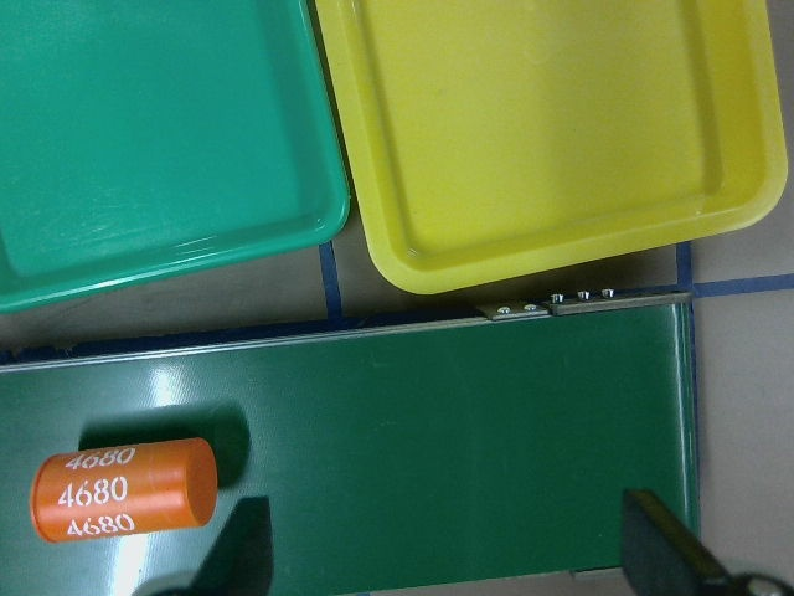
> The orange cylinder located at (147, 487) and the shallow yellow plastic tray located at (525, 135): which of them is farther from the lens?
The shallow yellow plastic tray.
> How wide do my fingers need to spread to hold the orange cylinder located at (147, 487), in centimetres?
About 4.6 centimeters.
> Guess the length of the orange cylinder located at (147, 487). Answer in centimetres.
About 9.5 centimeters.
